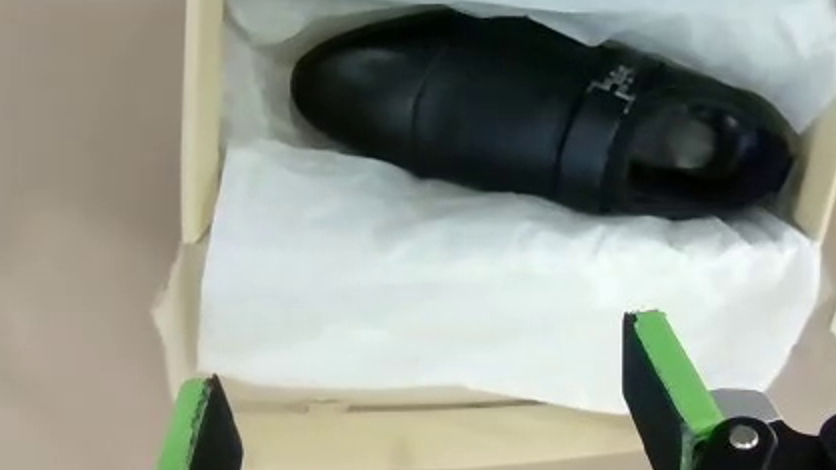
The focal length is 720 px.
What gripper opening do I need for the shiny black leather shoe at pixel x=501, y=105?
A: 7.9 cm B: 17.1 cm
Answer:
A
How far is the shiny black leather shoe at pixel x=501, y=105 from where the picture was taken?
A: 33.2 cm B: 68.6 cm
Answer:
A
